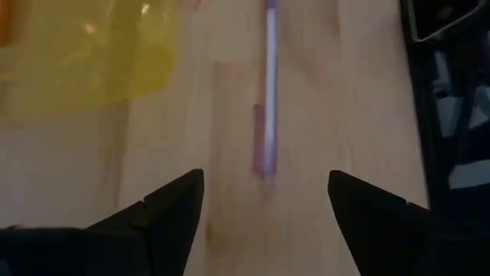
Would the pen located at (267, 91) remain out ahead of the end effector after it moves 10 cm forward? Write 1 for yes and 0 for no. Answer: 0
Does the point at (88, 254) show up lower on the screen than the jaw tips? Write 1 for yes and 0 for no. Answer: 1
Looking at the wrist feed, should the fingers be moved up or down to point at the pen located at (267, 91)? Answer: Up
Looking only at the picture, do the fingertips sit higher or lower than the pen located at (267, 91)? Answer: Lower
